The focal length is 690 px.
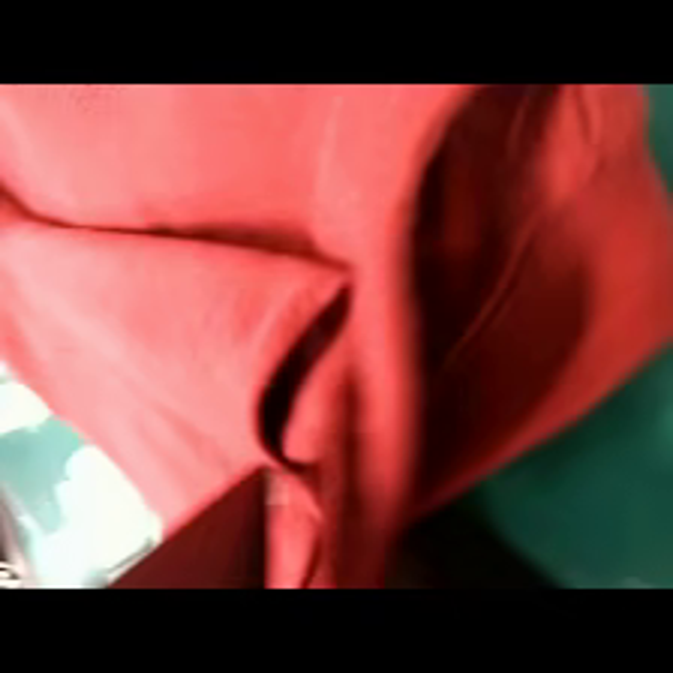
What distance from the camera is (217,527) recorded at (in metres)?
0.124

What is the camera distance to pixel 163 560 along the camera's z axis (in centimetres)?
11.3

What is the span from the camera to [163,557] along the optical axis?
11.4 centimetres

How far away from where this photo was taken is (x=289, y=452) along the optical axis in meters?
0.150

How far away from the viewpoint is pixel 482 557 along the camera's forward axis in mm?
111

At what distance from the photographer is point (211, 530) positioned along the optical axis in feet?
0.401

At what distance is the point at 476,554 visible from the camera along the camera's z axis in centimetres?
11.2
